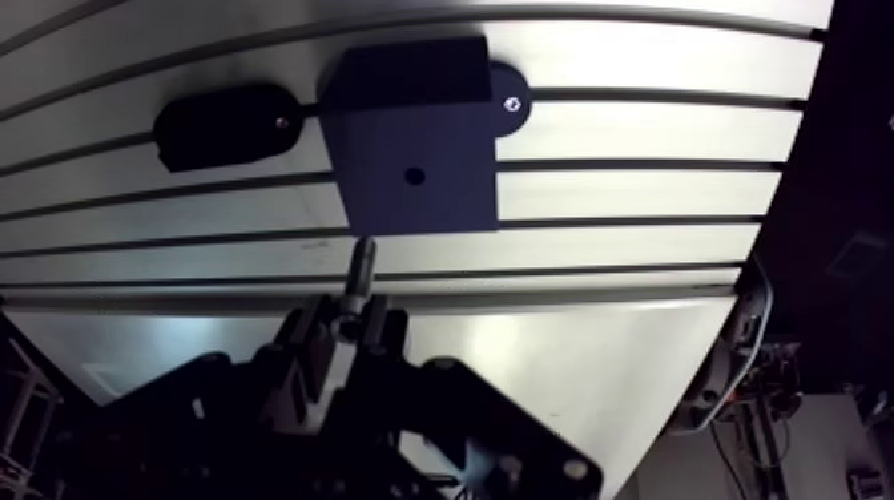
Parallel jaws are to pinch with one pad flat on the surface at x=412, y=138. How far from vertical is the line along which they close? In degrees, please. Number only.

0

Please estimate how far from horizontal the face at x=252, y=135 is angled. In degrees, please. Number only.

24

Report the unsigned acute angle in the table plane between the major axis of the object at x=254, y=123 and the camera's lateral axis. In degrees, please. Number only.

2

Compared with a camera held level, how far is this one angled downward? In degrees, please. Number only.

44

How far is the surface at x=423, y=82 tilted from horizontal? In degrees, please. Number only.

90

